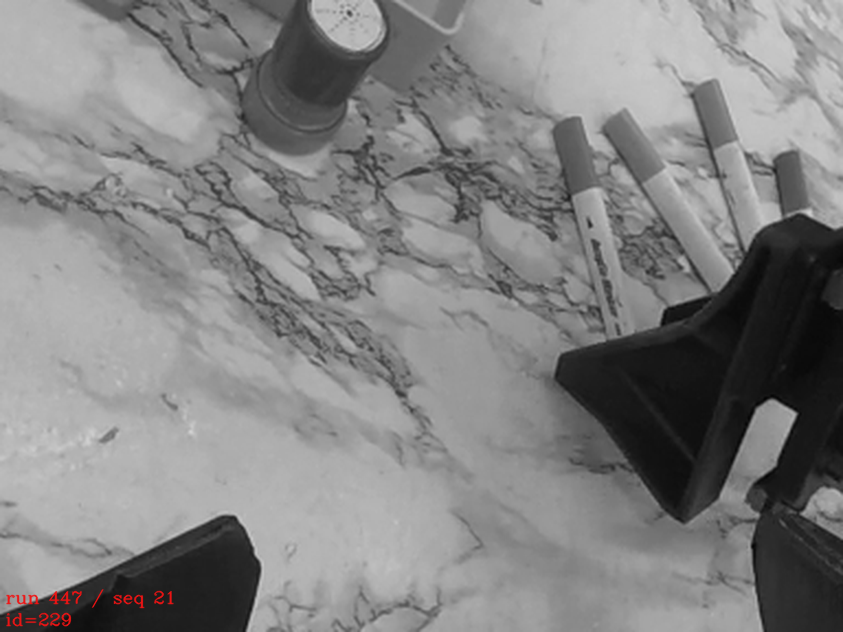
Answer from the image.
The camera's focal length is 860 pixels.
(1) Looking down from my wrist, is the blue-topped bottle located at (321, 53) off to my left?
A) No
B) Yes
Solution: B) Yes
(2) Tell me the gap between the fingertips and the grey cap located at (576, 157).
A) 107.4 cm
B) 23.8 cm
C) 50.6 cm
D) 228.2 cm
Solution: B) 23.8 cm
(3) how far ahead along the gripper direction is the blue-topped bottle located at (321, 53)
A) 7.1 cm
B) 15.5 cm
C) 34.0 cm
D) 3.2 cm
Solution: B) 15.5 cm
